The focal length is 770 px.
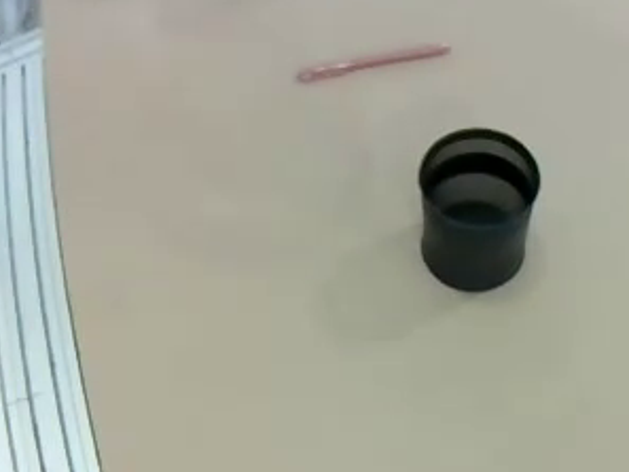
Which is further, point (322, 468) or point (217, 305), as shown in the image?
point (217, 305)

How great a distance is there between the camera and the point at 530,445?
512mm

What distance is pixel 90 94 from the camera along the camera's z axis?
73.9 cm

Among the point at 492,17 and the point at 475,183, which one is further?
the point at 492,17

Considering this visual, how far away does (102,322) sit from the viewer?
611mm

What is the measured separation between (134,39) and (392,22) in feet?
0.861

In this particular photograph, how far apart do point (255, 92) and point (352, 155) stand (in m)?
0.120

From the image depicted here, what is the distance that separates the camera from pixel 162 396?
0.571 m

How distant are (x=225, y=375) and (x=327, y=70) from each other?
299 millimetres

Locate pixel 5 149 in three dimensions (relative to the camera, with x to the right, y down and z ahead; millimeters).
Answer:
(-385, -114, 906)

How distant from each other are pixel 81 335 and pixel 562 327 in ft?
1.248

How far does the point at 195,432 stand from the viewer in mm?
554

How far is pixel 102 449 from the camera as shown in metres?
0.557

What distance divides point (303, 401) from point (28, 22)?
2021 millimetres

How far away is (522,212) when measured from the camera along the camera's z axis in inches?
19.75

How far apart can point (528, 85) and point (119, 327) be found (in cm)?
41.1

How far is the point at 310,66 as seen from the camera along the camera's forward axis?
2.344ft

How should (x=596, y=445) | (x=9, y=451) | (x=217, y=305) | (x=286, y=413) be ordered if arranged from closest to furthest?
(x=596, y=445)
(x=286, y=413)
(x=217, y=305)
(x=9, y=451)

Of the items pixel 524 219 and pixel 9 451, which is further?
pixel 9 451

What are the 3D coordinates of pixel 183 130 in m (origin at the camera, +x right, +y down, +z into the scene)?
(-0.121, -0.097, 0.696)

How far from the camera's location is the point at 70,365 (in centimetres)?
74.7

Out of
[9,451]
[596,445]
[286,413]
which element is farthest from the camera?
[9,451]

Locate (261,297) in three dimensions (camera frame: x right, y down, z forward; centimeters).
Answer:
(-4.2, 4.7, 60.0)
